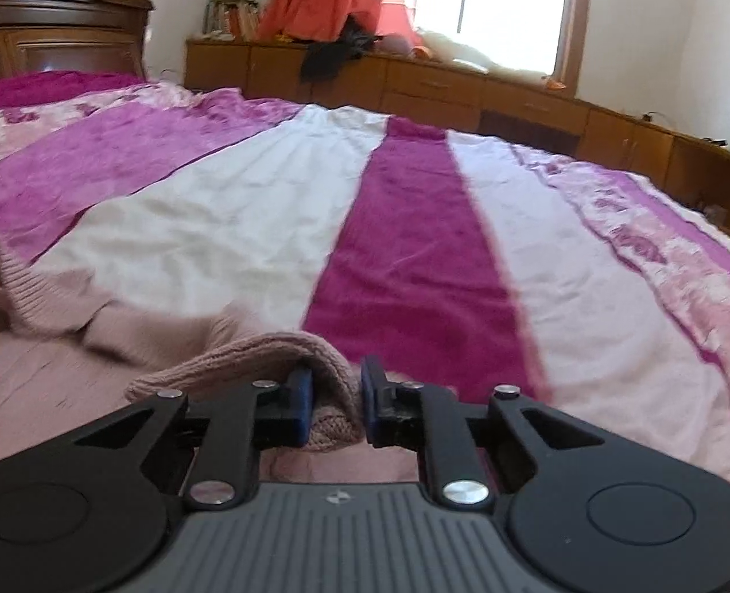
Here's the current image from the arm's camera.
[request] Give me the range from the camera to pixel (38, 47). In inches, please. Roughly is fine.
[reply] approximately 37 inches
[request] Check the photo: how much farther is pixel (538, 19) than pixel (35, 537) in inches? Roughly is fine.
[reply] approximately 85 inches
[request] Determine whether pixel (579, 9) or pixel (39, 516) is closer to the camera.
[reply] pixel (39, 516)
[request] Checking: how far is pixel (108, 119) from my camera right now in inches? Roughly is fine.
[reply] approximately 31 inches
